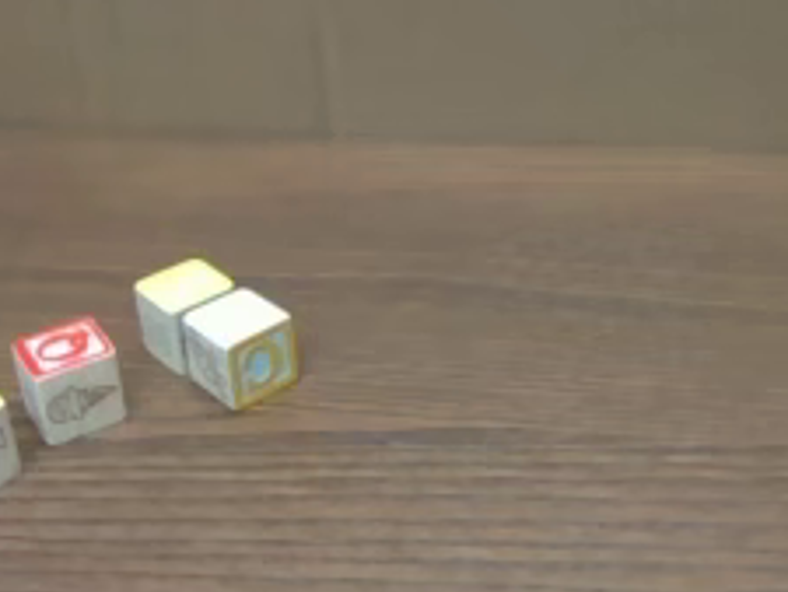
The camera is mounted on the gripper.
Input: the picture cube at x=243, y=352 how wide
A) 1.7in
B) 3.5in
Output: A) 1.7in
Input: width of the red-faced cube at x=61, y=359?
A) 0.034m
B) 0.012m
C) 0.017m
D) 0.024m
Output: A) 0.034m
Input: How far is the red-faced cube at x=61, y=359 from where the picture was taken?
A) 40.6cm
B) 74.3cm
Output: A) 40.6cm
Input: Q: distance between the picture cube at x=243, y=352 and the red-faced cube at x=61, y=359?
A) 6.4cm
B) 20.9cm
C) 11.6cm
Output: A) 6.4cm
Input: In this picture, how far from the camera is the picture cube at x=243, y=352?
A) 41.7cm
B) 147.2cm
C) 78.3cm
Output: A) 41.7cm
